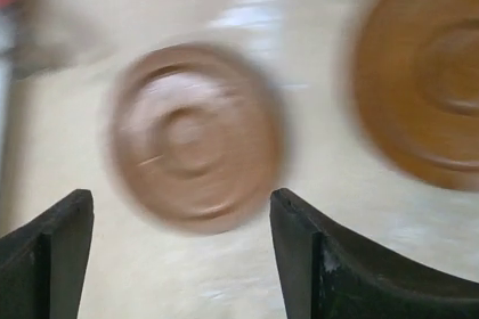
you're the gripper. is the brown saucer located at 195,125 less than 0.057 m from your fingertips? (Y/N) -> N
